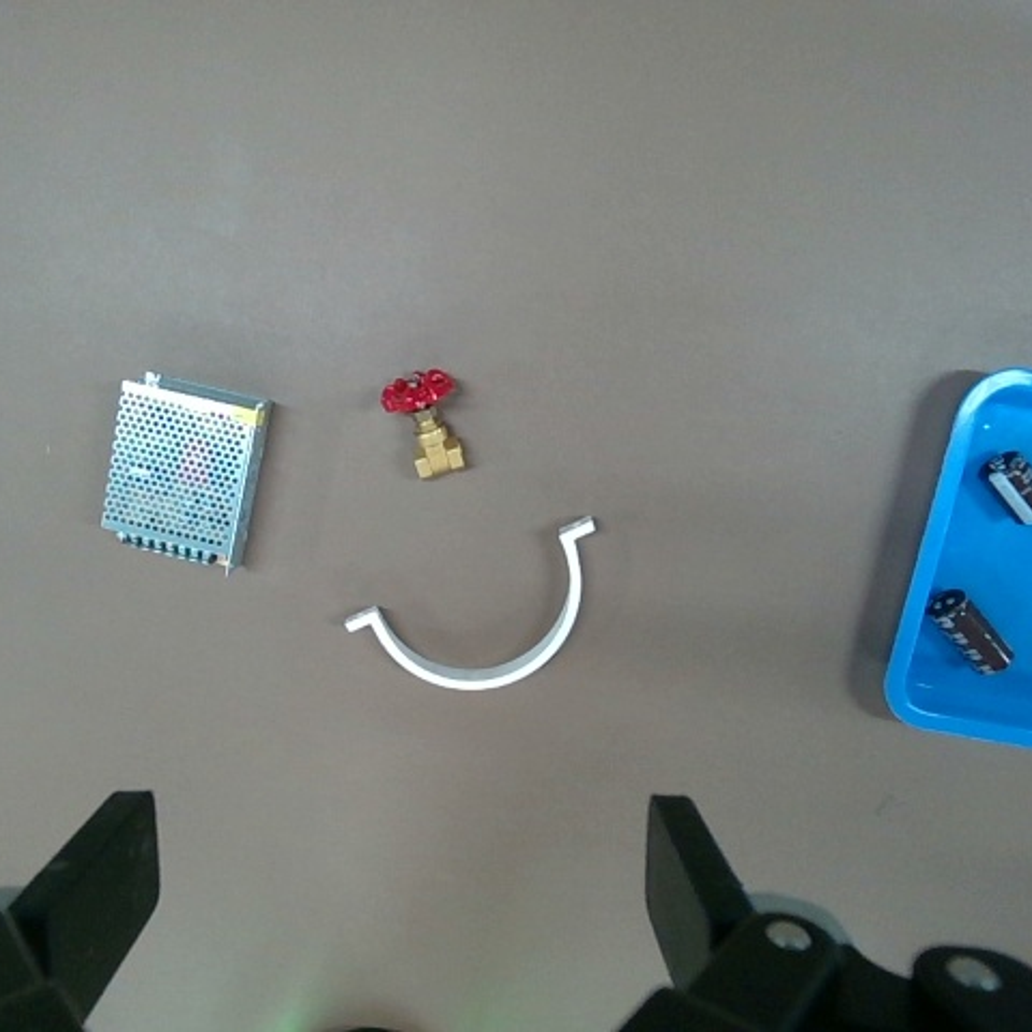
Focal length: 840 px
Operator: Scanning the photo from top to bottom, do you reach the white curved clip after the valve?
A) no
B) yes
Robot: B
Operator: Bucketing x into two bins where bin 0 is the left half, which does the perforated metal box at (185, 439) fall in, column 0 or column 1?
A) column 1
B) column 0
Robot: B
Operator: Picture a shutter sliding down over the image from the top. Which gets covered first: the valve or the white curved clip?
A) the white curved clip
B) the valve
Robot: B
